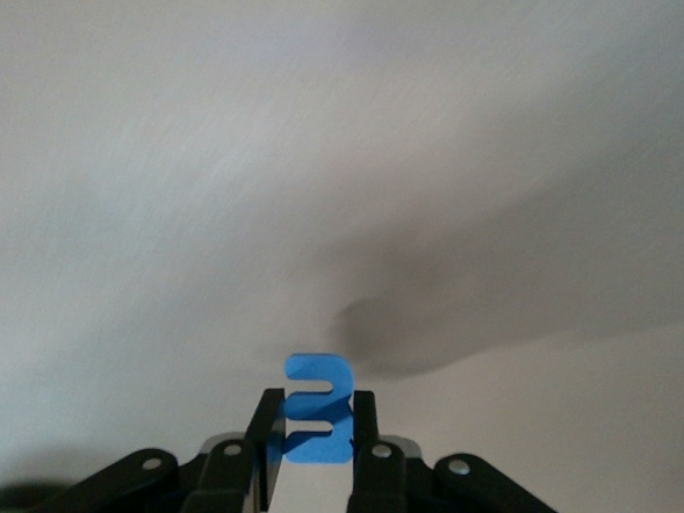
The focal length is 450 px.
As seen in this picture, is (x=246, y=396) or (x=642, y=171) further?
(x=246, y=396)

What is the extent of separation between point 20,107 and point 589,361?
23.7cm

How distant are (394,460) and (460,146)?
0.10 meters

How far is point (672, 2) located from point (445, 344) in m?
0.13

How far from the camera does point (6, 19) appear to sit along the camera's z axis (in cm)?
15.7

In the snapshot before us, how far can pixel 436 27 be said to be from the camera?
5.49 inches

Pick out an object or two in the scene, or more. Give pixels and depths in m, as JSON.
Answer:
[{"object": "blue rounded lowercase letter", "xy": [321, 447], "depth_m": 0.150}]

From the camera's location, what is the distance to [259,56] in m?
0.15

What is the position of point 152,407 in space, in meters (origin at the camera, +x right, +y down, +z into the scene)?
(-0.090, 0.072, 0.214)

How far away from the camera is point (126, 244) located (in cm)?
18.3

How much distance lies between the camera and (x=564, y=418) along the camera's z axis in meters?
0.18

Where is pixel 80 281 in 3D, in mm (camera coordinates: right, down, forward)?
(-112, 11, 193)

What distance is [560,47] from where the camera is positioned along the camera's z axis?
0.14m

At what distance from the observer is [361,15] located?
0.14 m

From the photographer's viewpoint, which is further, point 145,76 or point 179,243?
point 179,243

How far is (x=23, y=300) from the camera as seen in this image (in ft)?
0.66

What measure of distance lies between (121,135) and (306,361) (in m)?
0.11

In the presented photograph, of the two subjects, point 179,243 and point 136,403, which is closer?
point 179,243
